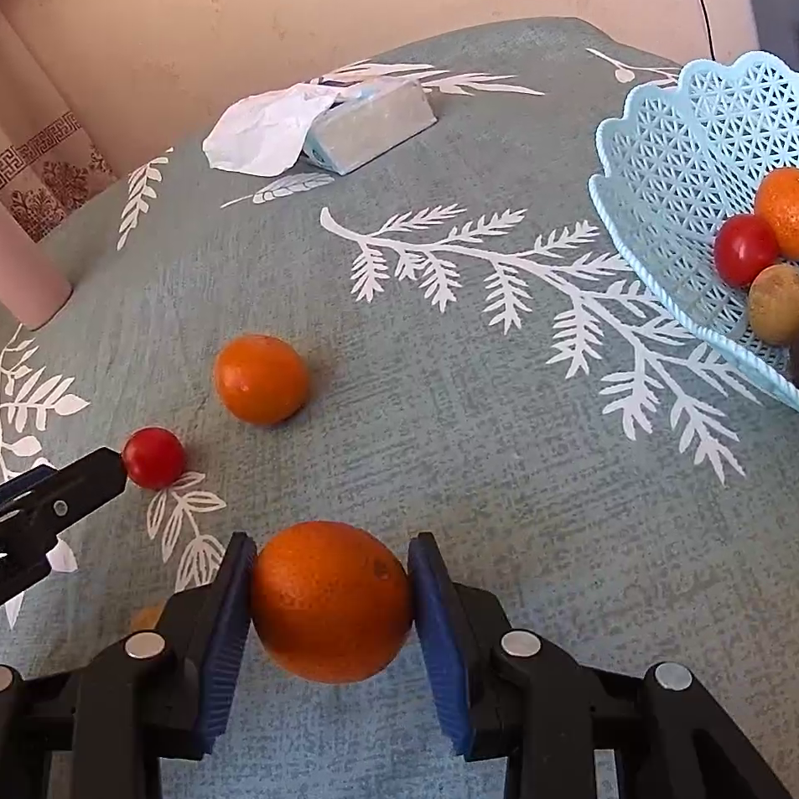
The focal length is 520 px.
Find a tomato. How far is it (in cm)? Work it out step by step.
Position in the image: (154, 454)
Edges: (143, 428), (164, 487)
Size in pixels = sqrt((164 - 143)**2 + (487 - 428)**2) = 63 px
Physical size ~ 2.7 cm
Depth = focal length * physical size / size in pixels = 520 * 2.7 / 63 = 22.3 cm
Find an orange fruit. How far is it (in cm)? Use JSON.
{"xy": [331, 602], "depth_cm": 10.1}
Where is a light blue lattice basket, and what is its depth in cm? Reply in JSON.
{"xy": [685, 159], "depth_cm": 16.5}
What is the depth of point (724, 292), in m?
0.148
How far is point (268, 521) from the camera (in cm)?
18.8
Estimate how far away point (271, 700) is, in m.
0.139
